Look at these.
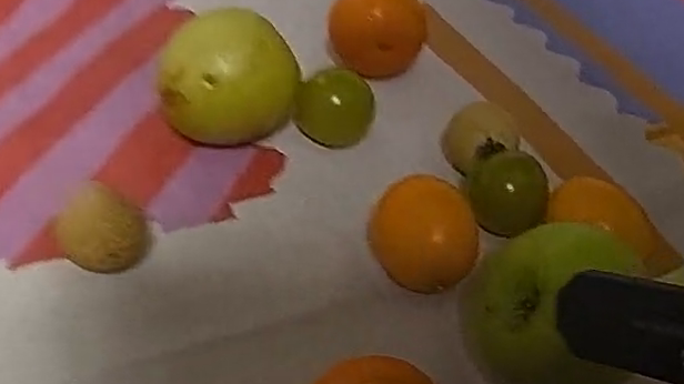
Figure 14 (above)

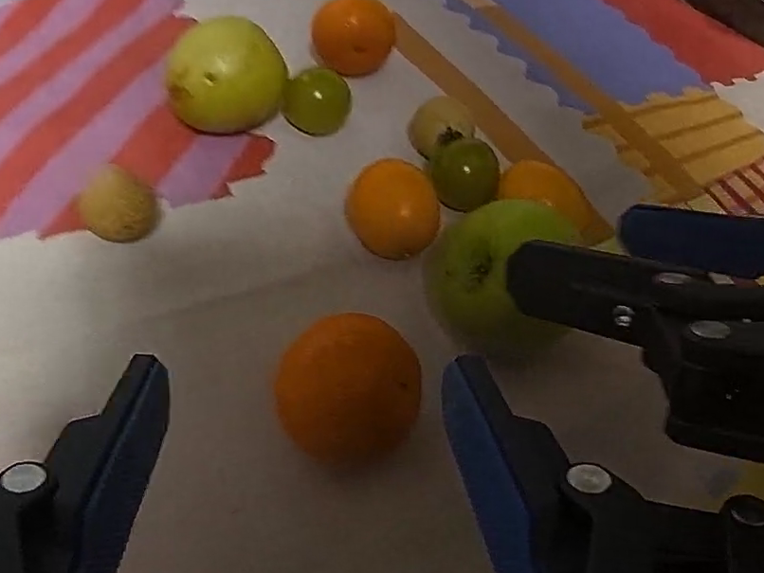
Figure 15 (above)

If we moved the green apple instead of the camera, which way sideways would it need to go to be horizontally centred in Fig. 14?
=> Right.
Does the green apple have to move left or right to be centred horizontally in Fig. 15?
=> Right.
